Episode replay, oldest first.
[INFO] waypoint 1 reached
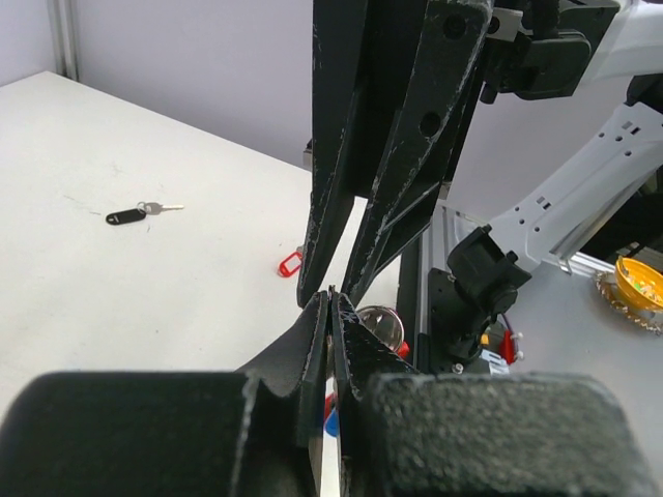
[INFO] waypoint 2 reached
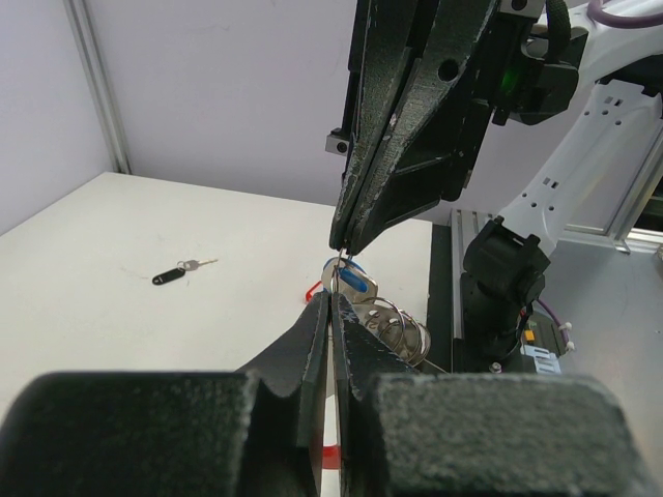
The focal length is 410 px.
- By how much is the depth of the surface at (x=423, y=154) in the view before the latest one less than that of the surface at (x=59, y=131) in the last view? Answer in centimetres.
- 59.5 cm
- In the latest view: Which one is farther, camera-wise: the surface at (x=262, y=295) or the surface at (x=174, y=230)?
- The surface at (x=174, y=230)
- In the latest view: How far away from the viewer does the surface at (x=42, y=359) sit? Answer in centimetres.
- 47.2 cm
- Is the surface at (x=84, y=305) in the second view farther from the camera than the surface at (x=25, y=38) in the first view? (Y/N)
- N
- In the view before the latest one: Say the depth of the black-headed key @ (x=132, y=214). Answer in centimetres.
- 52.8 cm
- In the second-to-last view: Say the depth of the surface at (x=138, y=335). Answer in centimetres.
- 41.5 cm
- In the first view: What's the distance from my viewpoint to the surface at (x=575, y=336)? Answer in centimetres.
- 63.7 cm
